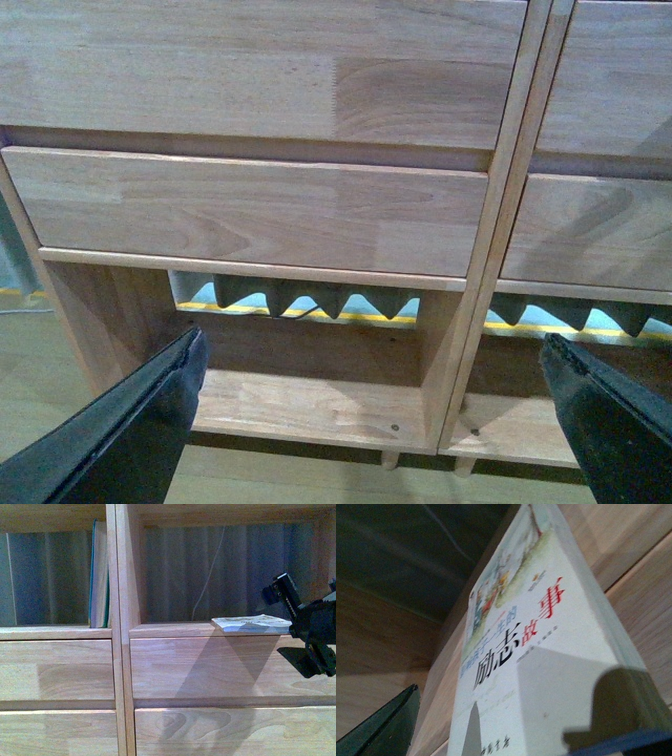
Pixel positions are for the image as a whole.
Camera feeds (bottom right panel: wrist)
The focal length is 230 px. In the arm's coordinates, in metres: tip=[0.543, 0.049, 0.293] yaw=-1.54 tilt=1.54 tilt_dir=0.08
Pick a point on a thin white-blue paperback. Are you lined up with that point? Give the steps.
Thin white-blue paperback: at (536, 634)
Going straight down, the gripper lands at: (517, 696)
Offset right in the picture ~ 0.023 m
Offset up in the picture ~ 0.019 m
Picture right, in the arm's axes = (cos(yaw), sin(yaw)) = (cos(-1.54), sin(-1.54)) = (0.031, -1.000)
Picture up, in the arm's axes = (-sin(yaw), cos(yaw)) = (1.000, 0.031)
Move = offset right * picture right + offset up * picture up = 0.023 * (0.031, -1.000) + 0.019 * (1.000, 0.031) = (0.020, -0.022) m
Goal = tip + move = (0.543, 0.049) + (0.020, -0.022) = (0.563, 0.027) m
Length of the move = sqrt(0.020**2 + (-0.022)**2) = 0.030 m
Lined up (within 0.02 m)? 0.030 >= 0.02, so no
